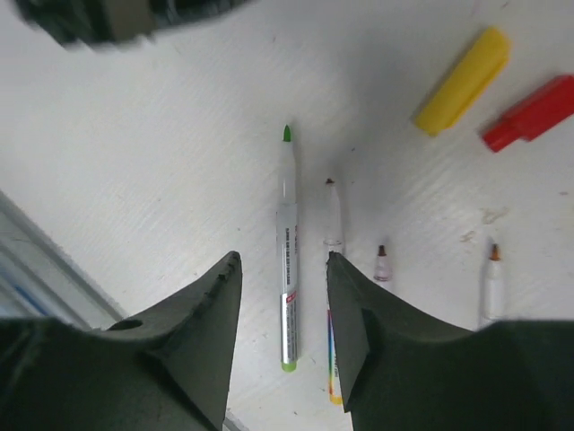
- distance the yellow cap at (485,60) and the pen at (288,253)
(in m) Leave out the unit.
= 0.118
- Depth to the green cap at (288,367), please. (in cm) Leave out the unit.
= 19.9
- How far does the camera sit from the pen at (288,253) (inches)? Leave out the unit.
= 7.1
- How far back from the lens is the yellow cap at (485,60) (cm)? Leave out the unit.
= 12.7
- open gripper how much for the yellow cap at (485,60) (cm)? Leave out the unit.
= 1.4
